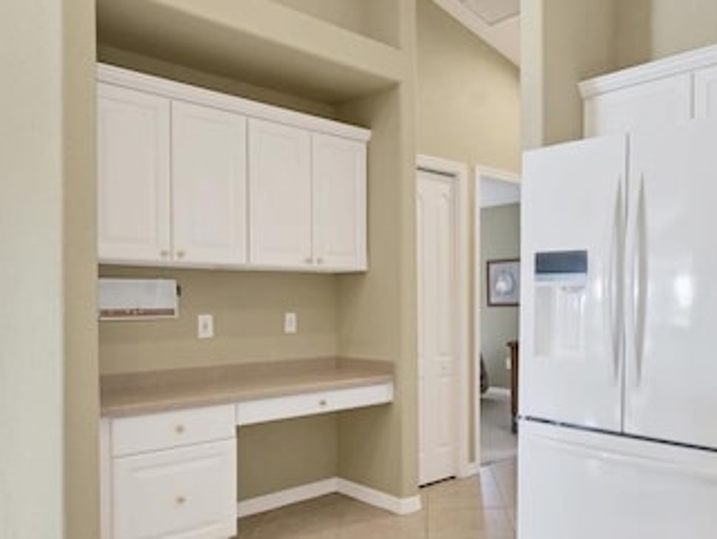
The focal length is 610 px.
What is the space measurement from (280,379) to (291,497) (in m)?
0.83

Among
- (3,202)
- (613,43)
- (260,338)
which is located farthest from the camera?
(260,338)

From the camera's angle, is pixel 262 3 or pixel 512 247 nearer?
pixel 262 3

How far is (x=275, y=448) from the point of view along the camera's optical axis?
3684mm

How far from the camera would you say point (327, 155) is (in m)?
3.54

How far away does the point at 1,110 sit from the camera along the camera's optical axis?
2.51 meters

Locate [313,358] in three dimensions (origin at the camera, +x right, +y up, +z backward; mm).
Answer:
(-251, -564, -3829)

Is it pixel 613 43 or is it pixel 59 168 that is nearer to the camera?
pixel 59 168

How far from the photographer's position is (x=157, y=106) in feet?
9.76

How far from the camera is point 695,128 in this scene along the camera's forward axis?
6.13 feet

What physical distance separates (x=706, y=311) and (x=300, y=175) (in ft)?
7.33

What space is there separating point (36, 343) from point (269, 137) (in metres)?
1.49

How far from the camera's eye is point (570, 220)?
7.22ft

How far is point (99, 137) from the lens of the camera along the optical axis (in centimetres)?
281

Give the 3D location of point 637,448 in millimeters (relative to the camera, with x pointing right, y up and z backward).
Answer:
(964, -616, -1954)

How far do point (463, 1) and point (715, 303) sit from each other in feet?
10.2

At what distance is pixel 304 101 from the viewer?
3860 millimetres

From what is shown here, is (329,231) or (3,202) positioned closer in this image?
(3,202)

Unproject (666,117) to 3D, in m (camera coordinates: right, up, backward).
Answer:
(1.32, 0.65, -2.49)

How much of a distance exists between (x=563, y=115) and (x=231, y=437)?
213 cm

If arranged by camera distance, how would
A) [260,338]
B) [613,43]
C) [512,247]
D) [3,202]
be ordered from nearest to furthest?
[3,202] → [613,43] → [260,338] → [512,247]

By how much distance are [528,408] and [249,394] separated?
4.42 ft

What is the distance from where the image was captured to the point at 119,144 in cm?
287
